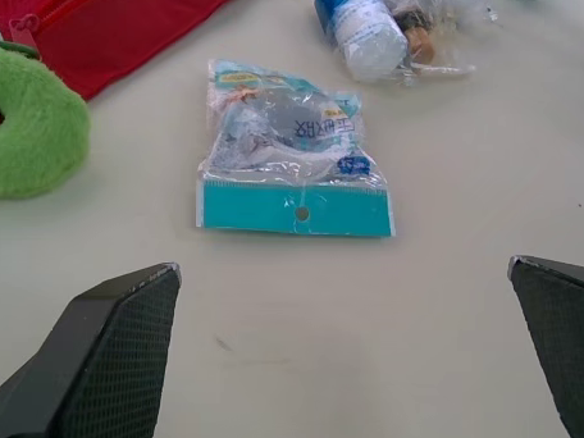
1. What's the z-distance of the flat teal sachet at (296, 151) from the camera?
(1) 85cm (2) 42cm (3) 21cm (4) 11cm
3
2. Camera-to-spot at pixel (515, 45) range?
(1) 73cm (2) 16cm (3) 35cm
3
3. What is the distance between the camera and the spot at pixel (112, 343)?
(1) 29cm (2) 14cm (3) 61cm (4) 7cm
4
